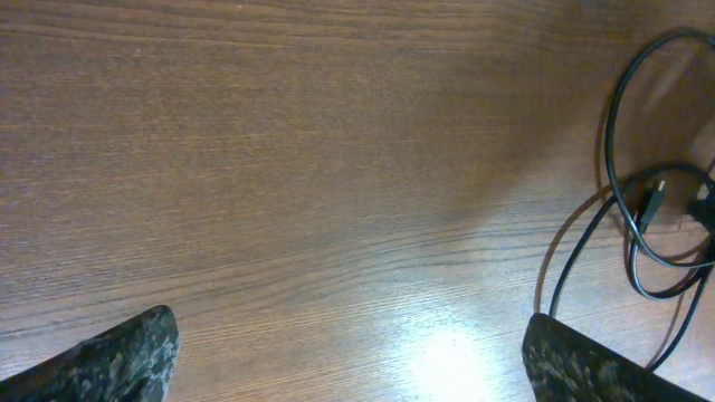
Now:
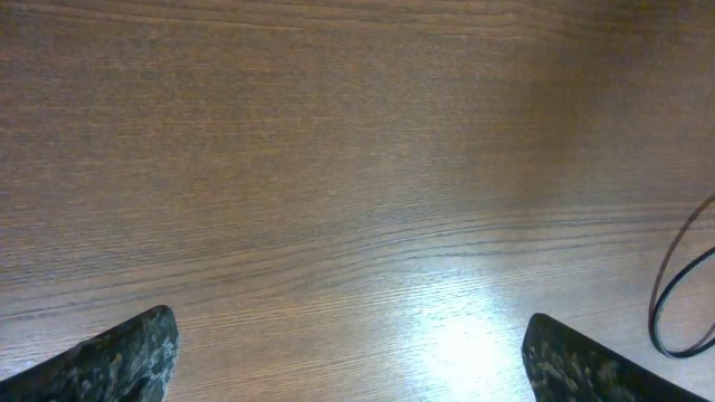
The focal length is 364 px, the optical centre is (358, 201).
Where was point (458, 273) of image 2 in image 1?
[444, 281]
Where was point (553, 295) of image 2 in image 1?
[537, 300]
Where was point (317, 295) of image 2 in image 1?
[305, 307]
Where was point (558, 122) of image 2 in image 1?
[536, 132]
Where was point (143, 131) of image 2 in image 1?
[128, 148]
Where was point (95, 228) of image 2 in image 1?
[79, 245]
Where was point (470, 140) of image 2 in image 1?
[453, 151]
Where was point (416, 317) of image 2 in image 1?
[403, 326]
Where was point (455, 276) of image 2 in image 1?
[441, 285]
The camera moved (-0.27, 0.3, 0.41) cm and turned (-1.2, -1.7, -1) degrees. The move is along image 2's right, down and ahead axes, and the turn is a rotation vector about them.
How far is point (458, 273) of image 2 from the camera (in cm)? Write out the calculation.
Match in image 1: (444, 281)
Lens distortion: small
Corrected for the turn = (444, 281) rotated by (1.2, 1.7, 1) degrees = (454, 275)
Parallax in x = 454 - 458 = -4 px, too small to triangulate
Estimated depth ≈ 28.5 cm
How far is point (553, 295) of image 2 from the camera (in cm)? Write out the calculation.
Match in image 1: (537, 300)
Lens distortion: small
Corrected for the turn = (537, 300) rotated by (1.2, 1.7, 1) degrees = (548, 297)
Parallax in x = 548 - 553 = -5 px, too small to triangulate
Estimated depth ≈ 31.8 cm
